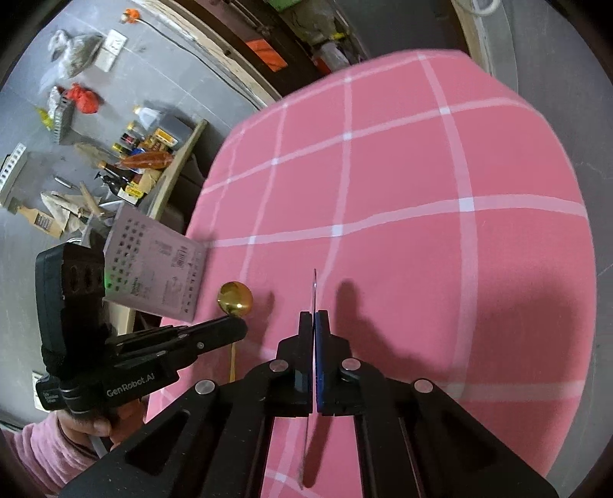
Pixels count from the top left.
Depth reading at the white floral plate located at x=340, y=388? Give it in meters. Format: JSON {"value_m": null}
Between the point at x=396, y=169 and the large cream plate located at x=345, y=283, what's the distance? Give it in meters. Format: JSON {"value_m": null}
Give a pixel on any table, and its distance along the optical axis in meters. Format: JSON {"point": [396, 166], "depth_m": 0.167}
